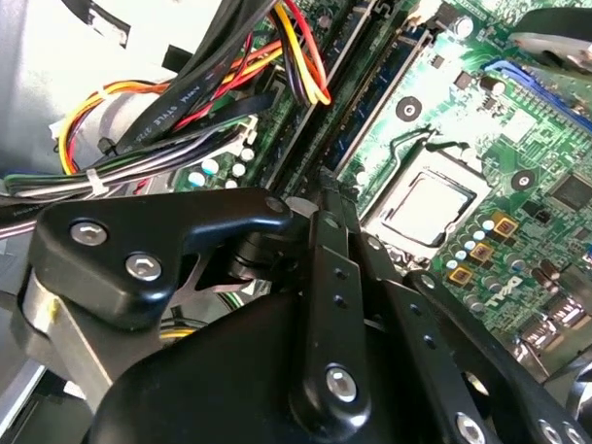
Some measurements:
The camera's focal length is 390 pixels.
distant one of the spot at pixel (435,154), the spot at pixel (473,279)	the spot at pixel (473,279)
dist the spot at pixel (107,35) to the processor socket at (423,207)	0.153 m
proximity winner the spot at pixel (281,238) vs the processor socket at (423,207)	the spot at pixel (281,238)
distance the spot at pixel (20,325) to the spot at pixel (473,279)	0.222 m
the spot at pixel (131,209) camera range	0.083 m
